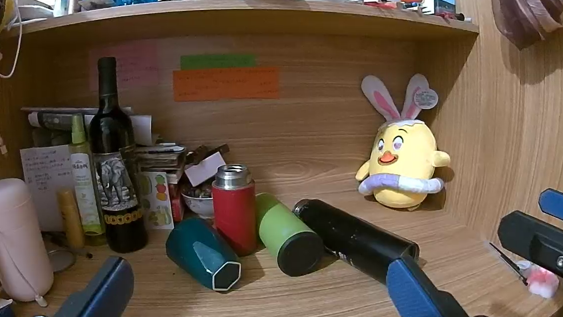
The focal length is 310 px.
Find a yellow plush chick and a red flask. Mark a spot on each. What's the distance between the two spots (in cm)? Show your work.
Yellow plush chick: pixel (397, 172), depth: about 52.5 cm
Red flask: pixel (231, 190), depth: about 40.6 cm
Offset in the image plane: about 29.2 cm
Depth offset = 52.5 - 40.6 = 11.9 cm
Straight-line distance = sqrt(offset in the image plane^2 + depth offset^2) = sqrt(29.2^2 + 11.9^2) = 31.5 cm
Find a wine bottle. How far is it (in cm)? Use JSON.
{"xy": [113, 145], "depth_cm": 39.3}
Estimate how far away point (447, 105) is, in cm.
51.6
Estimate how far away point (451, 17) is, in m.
0.388
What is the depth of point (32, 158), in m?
0.394
